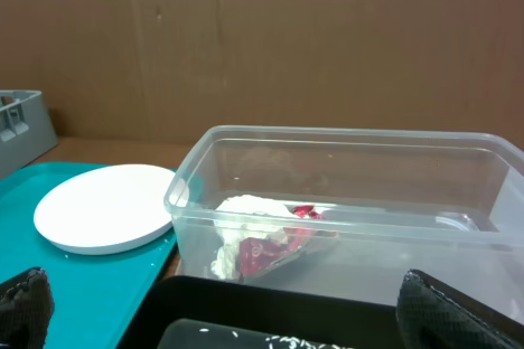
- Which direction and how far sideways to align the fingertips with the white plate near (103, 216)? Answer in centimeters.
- 14.9 centimeters to the left, roughly.
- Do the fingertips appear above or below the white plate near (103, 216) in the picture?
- The fingertips appear below the white plate near (103, 216) in the picture.
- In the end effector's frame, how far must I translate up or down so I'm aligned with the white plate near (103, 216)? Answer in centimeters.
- You'd move 18.4 centimeters down.
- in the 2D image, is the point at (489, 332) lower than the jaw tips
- Yes.
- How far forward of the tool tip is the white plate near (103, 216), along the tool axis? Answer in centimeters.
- Something like 30.3 centimeters.
